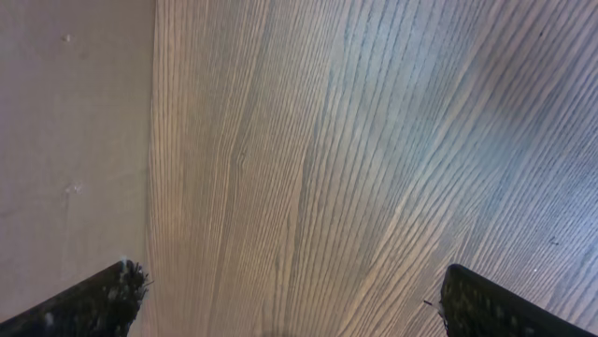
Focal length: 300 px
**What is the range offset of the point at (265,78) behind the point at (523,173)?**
8.2 centimeters

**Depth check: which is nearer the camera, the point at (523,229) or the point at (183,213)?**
The point at (523,229)

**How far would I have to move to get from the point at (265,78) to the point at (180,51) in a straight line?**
13.2 centimeters

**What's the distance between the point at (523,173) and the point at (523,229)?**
5.8 centimeters

